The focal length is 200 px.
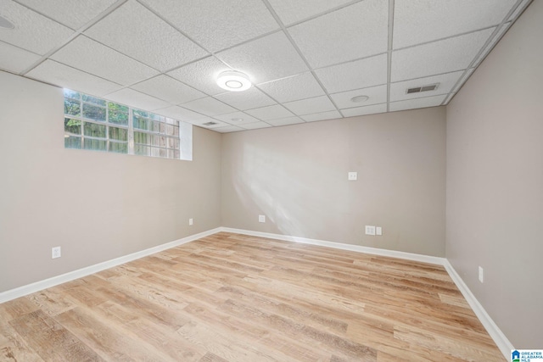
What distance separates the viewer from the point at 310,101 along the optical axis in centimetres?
285

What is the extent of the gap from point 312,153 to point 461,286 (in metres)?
2.73

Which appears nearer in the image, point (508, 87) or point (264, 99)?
point (508, 87)

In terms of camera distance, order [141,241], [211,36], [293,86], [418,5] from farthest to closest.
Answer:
[141,241] > [293,86] > [211,36] > [418,5]

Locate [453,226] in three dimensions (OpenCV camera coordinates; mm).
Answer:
(2373, 597, 2650)

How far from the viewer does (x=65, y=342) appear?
5.12ft

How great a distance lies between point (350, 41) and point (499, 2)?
854 millimetres

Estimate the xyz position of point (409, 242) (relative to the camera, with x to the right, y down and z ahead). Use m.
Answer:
(2.18, 0.98, 3.22)

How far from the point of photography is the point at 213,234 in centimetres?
460

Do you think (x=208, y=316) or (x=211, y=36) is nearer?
(x=211, y=36)

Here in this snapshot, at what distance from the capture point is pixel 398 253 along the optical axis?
328 cm

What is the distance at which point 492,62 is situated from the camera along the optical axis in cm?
170

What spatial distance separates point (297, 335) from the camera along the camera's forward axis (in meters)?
1.66

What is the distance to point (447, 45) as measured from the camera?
5.40 feet

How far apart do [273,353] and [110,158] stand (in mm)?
3155

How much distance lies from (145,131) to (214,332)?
327 centimetres

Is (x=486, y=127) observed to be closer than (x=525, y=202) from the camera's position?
No

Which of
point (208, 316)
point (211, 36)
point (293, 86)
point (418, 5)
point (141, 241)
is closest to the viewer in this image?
point (418, 5)

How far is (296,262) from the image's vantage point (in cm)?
313

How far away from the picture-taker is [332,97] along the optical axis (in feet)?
8.91

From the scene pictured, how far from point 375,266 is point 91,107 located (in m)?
4.61

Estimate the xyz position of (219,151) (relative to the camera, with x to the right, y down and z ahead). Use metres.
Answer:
(-1.25, -0.71, 4.86)

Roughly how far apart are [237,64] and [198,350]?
2419 millimetres
